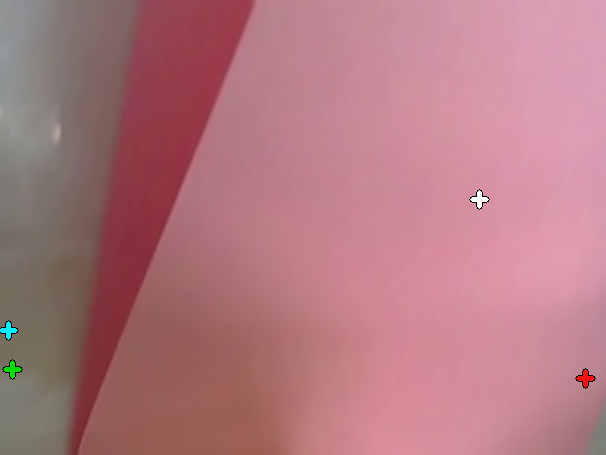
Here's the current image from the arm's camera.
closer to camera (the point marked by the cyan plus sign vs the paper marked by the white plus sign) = The point marked by the cyan plus sign
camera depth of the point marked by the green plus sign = 6.7 cm
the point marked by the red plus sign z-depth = 12.8 cm
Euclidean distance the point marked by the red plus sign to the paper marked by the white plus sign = 4.8 cm
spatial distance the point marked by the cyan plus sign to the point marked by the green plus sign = 0.4 cm
